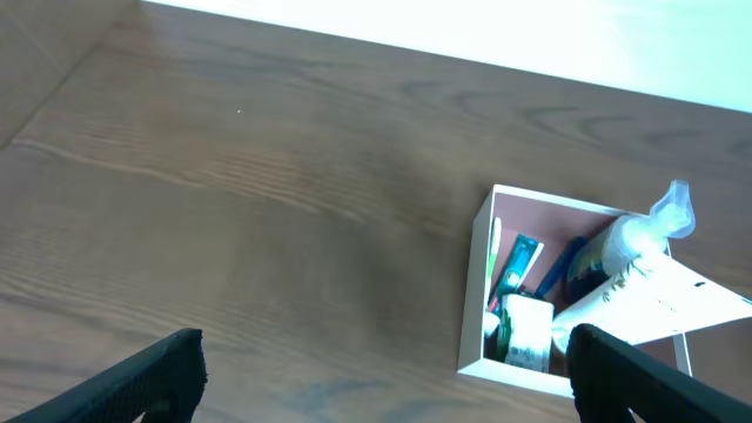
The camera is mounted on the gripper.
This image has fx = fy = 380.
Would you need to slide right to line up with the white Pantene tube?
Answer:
yes
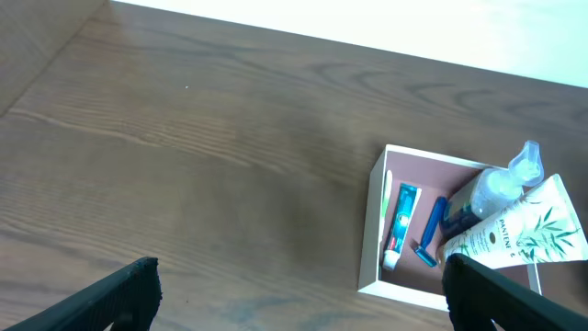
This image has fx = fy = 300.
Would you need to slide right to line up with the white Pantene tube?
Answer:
yes
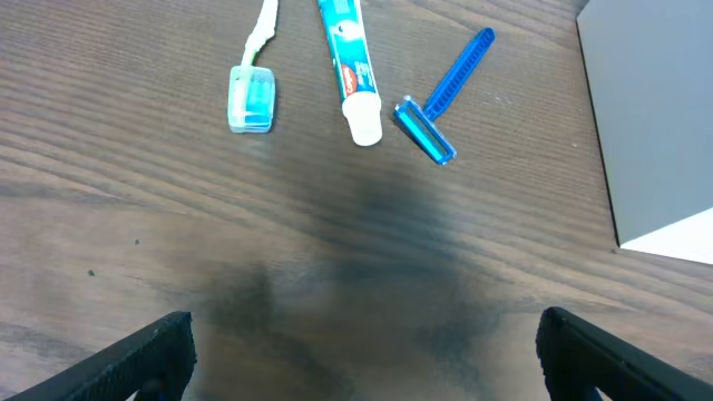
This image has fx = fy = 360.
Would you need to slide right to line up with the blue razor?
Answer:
yes
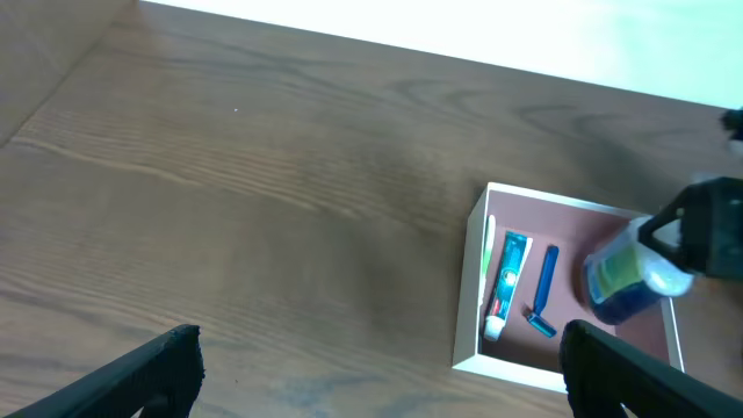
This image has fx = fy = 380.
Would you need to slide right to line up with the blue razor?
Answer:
yes
